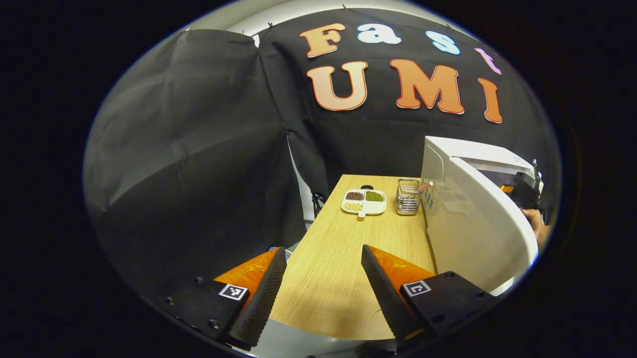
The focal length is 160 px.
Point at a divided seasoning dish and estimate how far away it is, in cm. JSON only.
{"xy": [364, 202], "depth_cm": 53.1}
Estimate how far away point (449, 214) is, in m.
0.24
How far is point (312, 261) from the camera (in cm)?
34.3
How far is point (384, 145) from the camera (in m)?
0.74
